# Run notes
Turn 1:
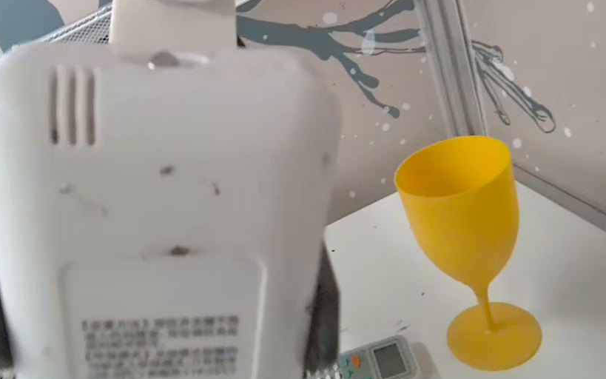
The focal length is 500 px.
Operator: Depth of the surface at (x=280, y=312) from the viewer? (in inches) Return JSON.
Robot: {"estimate_in": 3.2}
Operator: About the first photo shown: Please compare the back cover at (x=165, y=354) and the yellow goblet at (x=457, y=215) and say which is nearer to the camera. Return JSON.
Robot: {"estimate": "back cover"}
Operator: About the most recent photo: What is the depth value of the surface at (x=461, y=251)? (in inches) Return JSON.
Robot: {"estimate_in": 15.3}
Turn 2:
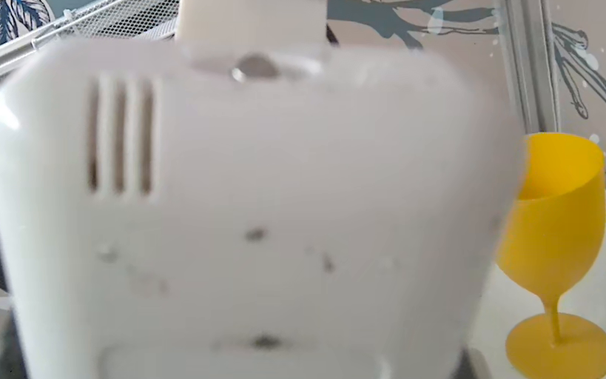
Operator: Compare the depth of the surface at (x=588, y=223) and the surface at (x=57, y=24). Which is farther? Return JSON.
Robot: {"estimate": "surface at (x=57, y=24)"}
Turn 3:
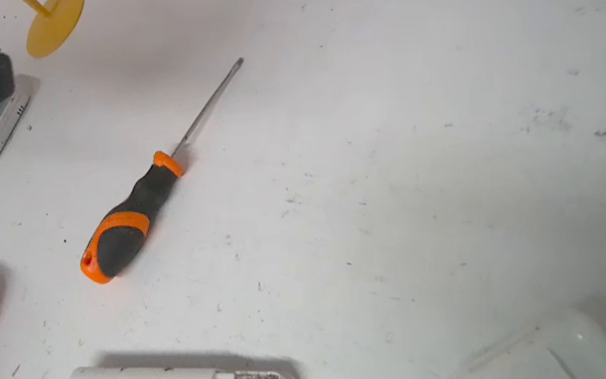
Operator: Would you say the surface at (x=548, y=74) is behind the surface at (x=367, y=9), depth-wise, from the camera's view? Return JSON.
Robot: {"estimate": false}
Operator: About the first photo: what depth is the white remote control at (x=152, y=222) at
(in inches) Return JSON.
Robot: {"estimate_in": 2.7}
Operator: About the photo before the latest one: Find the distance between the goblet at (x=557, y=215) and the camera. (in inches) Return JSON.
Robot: {"estimate_in": 13.3}
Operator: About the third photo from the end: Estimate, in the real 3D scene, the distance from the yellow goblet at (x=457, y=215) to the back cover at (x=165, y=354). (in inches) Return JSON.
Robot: {"estimate_in": 12.5}
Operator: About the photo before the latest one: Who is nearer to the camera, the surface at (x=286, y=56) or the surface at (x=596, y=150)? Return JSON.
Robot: {"estimate": "surface at (x=286, y=56)"}
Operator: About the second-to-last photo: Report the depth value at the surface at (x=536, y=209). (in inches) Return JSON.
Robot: {"estimate_in": 13.3}
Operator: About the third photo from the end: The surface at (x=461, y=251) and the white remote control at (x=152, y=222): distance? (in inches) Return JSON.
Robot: {"estimate_in": 13.8}
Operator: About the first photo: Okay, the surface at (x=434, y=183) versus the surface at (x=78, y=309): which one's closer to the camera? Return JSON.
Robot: {"estimate": "surface at (x=78, y=309)"}
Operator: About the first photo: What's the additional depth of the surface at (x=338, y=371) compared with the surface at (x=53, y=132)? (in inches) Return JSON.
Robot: {"estimate_in": 16.1}
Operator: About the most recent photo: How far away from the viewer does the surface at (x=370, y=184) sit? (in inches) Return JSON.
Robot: {"estimate_in": 9.4}
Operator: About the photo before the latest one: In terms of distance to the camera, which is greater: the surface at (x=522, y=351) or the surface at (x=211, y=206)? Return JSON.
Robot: {"estimate": "surface at (x=522, y=351)"}
